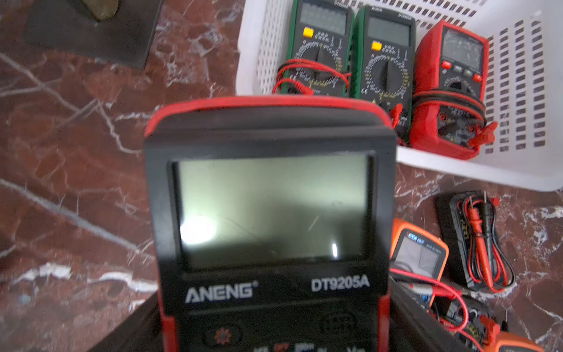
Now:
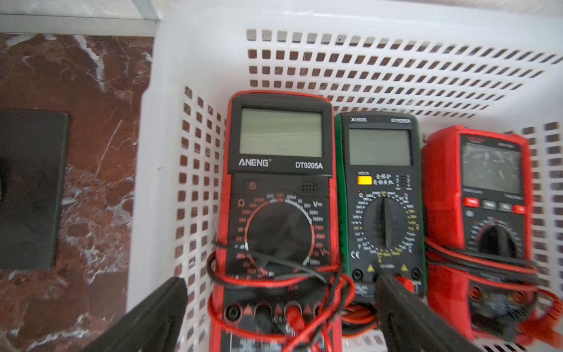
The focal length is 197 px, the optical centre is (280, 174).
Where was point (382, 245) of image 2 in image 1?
[383, 89]
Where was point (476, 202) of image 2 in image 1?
[449, 65]
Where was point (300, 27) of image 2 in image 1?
out of view
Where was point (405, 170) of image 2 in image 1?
[405, 48]
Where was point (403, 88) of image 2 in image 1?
out of view
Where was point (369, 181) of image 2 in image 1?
[379, 48]
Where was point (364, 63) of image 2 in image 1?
out of view
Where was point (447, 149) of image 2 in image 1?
[434, 35]
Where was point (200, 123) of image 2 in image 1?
out of view
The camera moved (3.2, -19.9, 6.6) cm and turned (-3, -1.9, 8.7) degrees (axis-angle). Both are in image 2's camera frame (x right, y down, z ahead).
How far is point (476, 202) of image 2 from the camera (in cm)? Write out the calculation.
Match in image 1: (449, 65)
Lens distortion: small, but non-square pixels can throw off triangulation
Depth by eye: about 17.1 cm
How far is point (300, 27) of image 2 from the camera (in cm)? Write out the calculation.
Match in image 1: out of view, so can't triangulate
Depth by eye: about 12.9 cm
